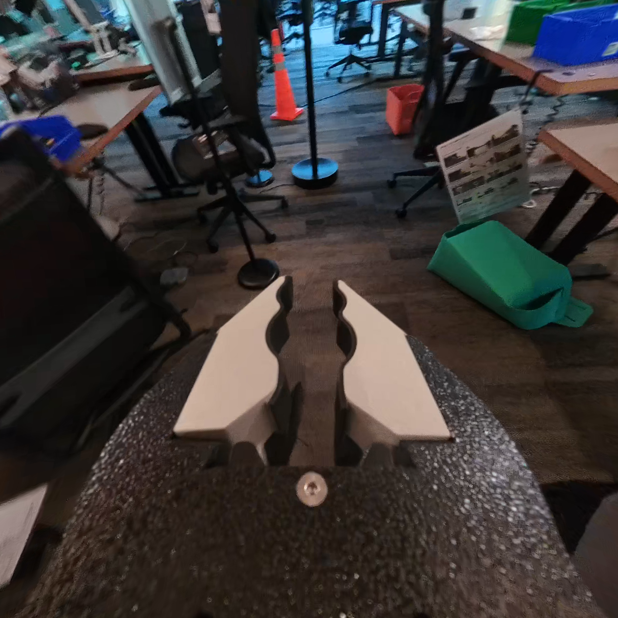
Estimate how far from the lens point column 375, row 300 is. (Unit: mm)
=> 1367 millimetres
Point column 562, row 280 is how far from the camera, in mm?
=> 1026 millimetres
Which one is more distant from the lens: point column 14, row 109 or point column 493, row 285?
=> point column 14, row 109
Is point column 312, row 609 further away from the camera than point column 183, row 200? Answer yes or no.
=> no
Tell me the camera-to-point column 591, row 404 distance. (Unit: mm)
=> 980 millimetres
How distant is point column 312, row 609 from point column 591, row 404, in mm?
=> 1458 millimetres
